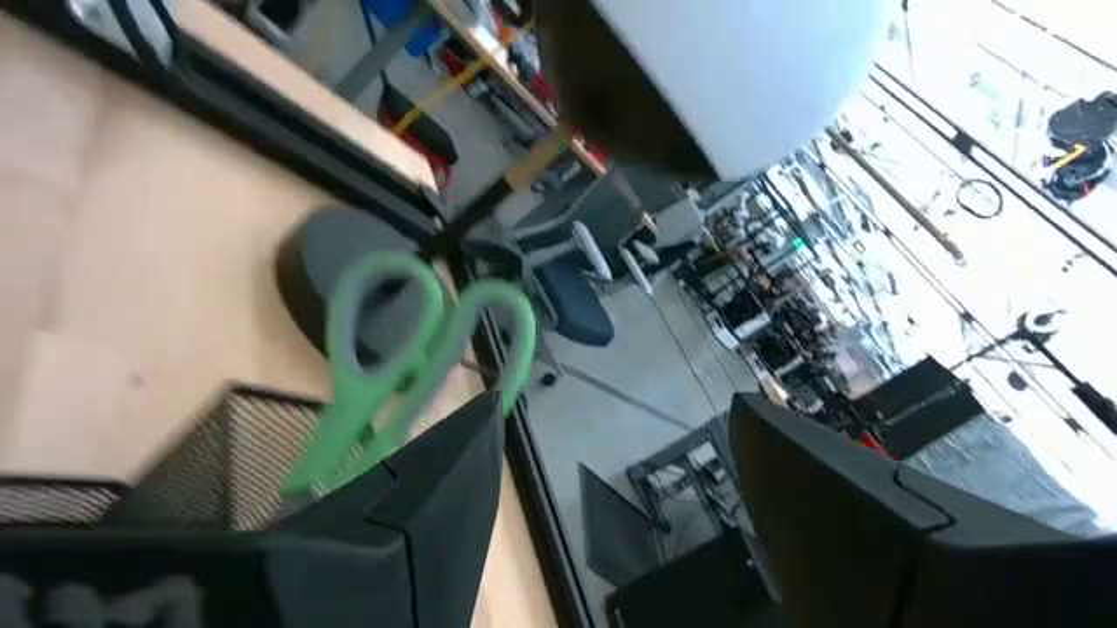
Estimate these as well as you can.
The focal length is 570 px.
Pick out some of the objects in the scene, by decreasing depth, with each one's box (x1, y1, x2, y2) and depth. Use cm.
office chair: [510, 209, 614, 347]; 228.8 cm
office chair: [377, 75, 459, 190]; 225.4 cm
green scissors: [283, 251, 536, 497]; 19.4 cm
black mesh basket: [0, 384, 323, 530]; 16.6 cm

